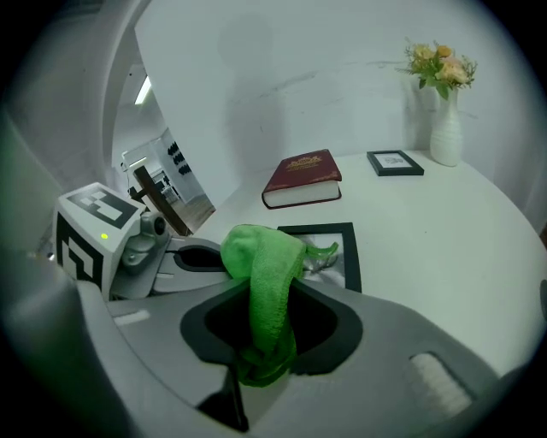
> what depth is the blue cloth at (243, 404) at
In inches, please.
I can't find the blue cloth in this picture.
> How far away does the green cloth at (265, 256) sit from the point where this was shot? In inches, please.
~3.9 inches
